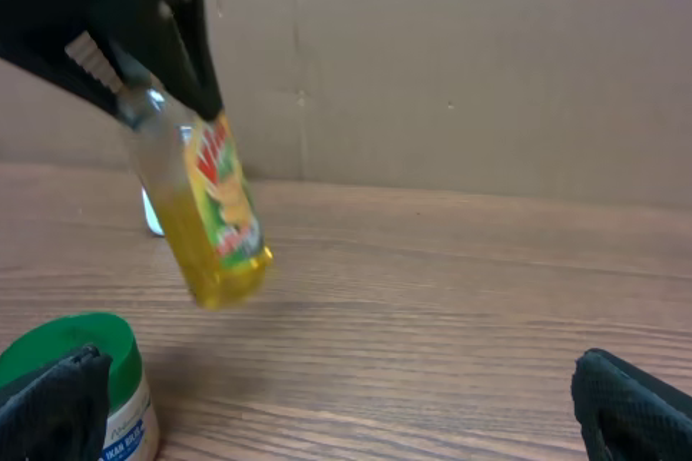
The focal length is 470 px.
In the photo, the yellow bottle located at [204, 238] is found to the left of the gripper.
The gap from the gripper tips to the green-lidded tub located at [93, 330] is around 218 millimeters.
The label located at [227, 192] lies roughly 175 millimeters from the fingertips.
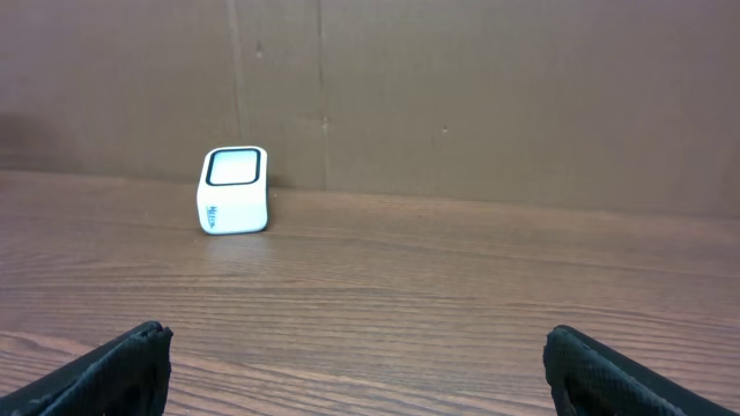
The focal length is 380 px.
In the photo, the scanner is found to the left of the gripper.
